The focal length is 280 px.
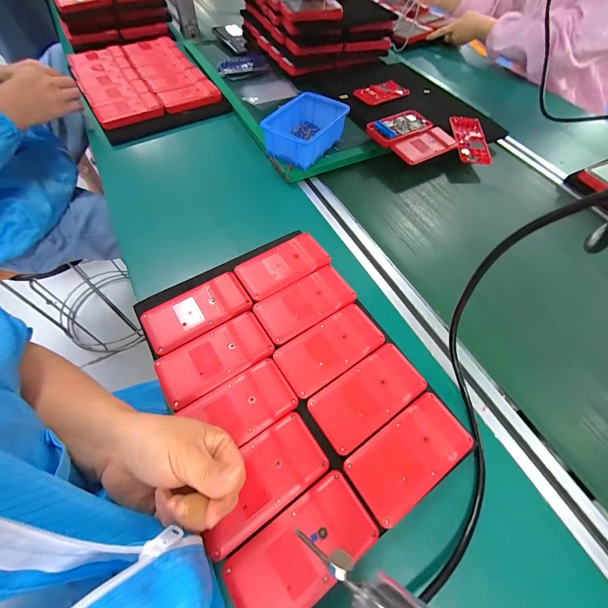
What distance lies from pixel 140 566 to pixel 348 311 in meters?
0.273

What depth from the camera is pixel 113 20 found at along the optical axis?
2.370 feet

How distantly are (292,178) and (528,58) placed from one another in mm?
812

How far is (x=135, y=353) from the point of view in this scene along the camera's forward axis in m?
1.080

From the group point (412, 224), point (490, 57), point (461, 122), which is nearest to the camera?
point (412, 224)

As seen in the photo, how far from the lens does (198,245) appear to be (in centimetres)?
84.5

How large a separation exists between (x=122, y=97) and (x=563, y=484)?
0.931m

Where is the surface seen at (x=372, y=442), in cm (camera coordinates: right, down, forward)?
(6.6, 13.3, 27.4)

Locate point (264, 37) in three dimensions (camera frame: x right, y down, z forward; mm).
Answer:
(-95, -646, 689)

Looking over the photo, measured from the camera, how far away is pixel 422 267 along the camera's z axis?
1.433 ft

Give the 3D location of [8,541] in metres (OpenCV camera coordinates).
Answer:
(-0.131, 0.105, 0.126)

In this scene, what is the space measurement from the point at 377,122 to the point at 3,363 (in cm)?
61.9

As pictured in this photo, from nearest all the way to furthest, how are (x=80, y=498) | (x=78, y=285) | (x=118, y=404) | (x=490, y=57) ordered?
1. (x=80, y=498)
2. (x=118, y=404)
3. (x=490, y=57)
4. (x=78, y=285)

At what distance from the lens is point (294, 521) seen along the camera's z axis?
0.789 ft

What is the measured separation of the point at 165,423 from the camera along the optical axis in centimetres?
22.4

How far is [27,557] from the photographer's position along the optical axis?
0.129 metres

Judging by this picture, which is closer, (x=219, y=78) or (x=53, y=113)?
(x=53, y=113)

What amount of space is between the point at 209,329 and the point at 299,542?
8.64 inches

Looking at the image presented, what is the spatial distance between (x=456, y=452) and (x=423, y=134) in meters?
0.540

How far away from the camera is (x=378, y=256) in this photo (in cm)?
43.4

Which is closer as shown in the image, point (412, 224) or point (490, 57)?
point (412, 224)

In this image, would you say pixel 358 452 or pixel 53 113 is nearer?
pixel 358 452

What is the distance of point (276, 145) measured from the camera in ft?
1.597
